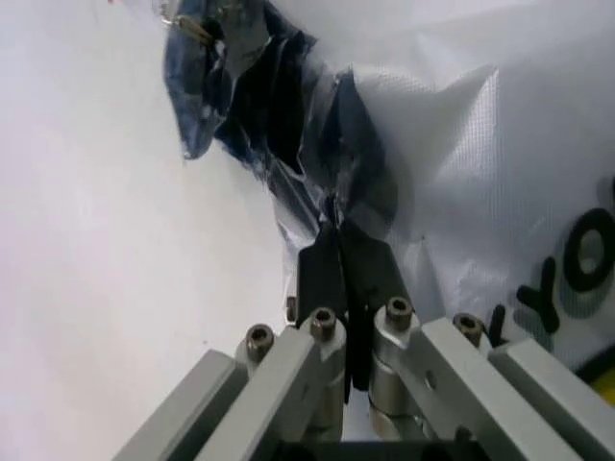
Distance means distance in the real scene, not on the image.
the spot at x=419, y=109 / the spot at x=306, y=226 distance ... 57 millimeters
the spot at x=441, y=159 range from camera ... 120 millimeters
the spot at x=441, y=159 to the spot at x=602, y=232 dist ... 57 millimeters
